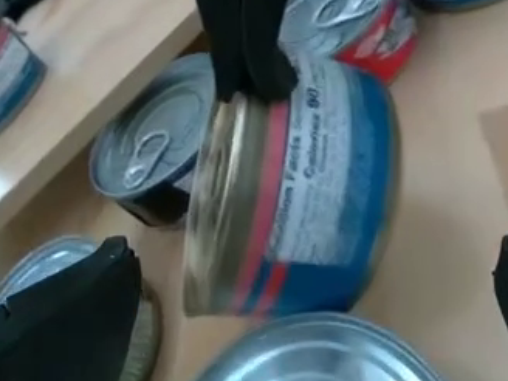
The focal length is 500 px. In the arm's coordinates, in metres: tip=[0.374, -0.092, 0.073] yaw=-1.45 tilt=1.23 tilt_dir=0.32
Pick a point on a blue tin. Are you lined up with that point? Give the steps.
Blue tin: pixel (290, 205)
Where the gripper would land if lowered vertically: (364, 325)
Gap right in the picture ~ -0.003 m
Gap up in the picture ~ 0.014 m
Picture right, in the arm's axes = (cos(yaw), sin(yaw)) = (cos(-1.45), sin(-1.45)) = (0.121, -0.993)
Picture up, in the arm's axes = (-sin(yaw), cos(yaw)) = (0.993, 0.121)
Move = gap right * picture right + gap up * picture up = -0.003 * (0.121, -0.993) + 0.014 * (0.993, 0.121) = (0.014, 0.005) m
Goal = tip + move = (0.374, -0.092) + (0.014, 0.005) = (0.388, -0.087) m
Length of the move = sqrt(0.014**2 + 0.005**2) = 0.015 m
Lined up (within 0.02 m)? 0.015 < 0.02, so yes
